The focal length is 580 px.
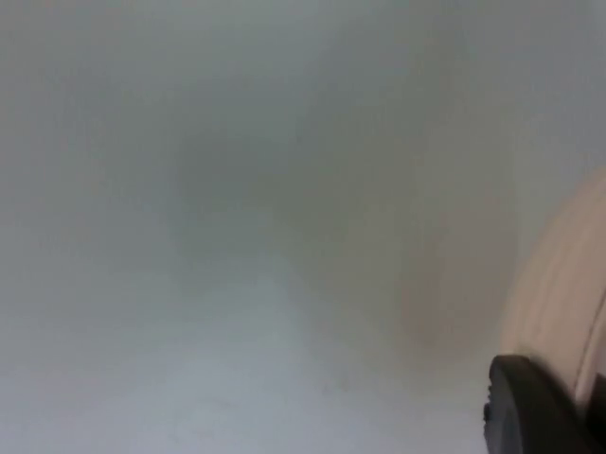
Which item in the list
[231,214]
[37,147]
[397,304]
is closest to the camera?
[37,147]

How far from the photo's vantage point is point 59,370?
146 mm

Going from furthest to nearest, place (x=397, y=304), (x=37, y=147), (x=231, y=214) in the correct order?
(x=397, y=304)
(x=231, y=214)
(x=37, y=147)

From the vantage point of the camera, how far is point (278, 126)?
0.16 metres

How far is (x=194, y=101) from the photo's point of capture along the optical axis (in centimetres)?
15.0

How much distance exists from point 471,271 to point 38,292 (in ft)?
0.44

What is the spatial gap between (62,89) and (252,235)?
0.196ft

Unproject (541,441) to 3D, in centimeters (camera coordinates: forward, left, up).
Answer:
(8.4, -3.4, -2.9)

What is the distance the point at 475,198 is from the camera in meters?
0.19

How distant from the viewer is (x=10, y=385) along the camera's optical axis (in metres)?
0.14

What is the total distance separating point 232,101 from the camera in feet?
0.51

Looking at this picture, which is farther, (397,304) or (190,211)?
(397,304)

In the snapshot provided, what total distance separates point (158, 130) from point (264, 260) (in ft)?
0.15

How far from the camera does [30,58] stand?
0.437 feet

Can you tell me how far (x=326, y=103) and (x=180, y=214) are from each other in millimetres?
52

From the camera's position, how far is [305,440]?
0.18 m

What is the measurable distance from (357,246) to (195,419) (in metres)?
0.07

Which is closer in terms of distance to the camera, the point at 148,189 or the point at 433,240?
the point at 148,189

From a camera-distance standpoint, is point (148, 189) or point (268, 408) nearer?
point (148, 189)

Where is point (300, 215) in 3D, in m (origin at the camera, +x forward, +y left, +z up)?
(0.168, 0.002, 0.006)

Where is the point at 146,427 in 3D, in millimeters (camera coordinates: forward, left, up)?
(158, 43, -51)

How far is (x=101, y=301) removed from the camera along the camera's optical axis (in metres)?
0.15

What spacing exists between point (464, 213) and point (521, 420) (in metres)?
0.11
